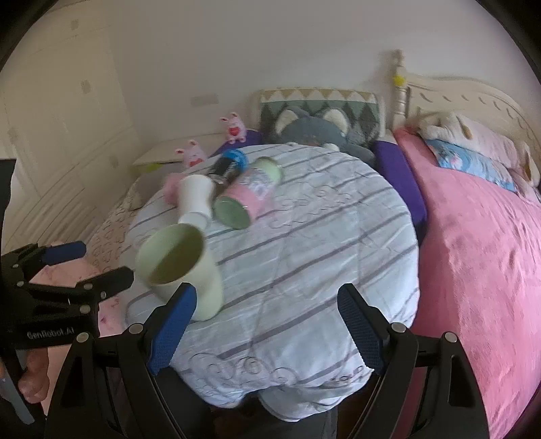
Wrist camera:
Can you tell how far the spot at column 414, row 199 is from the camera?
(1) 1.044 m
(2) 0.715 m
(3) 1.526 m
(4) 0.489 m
(4)
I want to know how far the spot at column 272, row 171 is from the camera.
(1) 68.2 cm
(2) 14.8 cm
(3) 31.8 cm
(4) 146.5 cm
(3)
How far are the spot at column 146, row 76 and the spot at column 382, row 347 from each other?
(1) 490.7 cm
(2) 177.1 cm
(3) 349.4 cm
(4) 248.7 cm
(2)
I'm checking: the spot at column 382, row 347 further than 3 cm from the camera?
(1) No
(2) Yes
(2)
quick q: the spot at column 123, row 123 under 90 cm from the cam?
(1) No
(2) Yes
(1)
